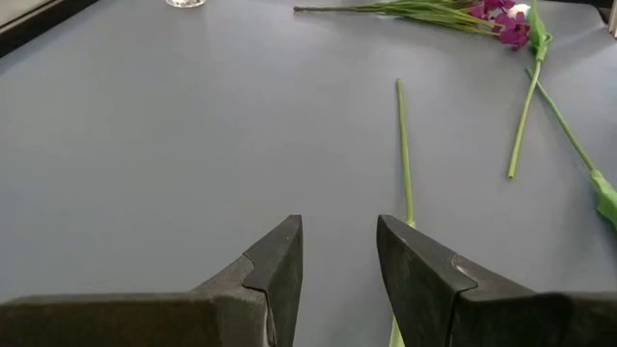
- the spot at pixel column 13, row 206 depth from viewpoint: 22.0 centimeters.
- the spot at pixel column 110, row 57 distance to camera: 34.8 centimeters.
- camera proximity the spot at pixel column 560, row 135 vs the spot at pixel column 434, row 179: The spot at pixel column 434, row 179.
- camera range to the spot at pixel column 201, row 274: 19.5 centimeters.
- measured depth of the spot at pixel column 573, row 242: 22.0 centimeters.
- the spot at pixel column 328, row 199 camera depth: 23.5 centimeters.
